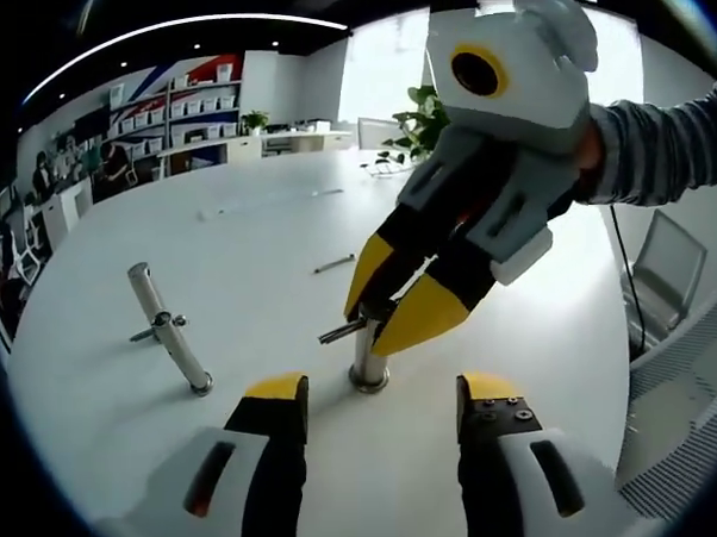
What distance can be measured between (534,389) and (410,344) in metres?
0.125

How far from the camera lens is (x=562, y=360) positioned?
16.0cm

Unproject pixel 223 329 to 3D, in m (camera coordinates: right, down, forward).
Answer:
(-0.111, 0.049, 0.180)

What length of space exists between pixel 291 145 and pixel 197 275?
4.039m

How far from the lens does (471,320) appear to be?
207mm

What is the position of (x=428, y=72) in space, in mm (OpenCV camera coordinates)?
(740, -2231, 2131)

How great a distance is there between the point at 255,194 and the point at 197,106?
4.889 meters

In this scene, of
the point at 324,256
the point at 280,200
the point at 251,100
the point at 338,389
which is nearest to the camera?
the point at 338,389

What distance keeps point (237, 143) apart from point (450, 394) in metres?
2.908

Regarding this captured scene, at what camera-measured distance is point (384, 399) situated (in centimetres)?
14.3

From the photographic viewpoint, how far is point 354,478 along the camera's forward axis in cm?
9.9

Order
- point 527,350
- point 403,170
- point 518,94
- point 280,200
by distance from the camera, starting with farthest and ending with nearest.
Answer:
point 403,170 → point 280,200 → point 527,350 → point 518,94

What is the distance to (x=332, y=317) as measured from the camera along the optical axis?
0.672 ft

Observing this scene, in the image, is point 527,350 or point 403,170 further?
point 403,170

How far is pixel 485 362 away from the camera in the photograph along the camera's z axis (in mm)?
167

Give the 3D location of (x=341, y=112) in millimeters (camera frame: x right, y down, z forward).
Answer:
(-351, -2758, 3852)

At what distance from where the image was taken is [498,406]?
0.237 feet

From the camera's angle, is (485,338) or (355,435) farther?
(485,338)

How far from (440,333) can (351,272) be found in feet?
0.532

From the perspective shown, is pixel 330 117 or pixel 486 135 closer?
pixel 486 135

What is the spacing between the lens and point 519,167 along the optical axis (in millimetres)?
96

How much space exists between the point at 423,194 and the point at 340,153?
1.069 m

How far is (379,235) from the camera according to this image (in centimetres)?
13.2
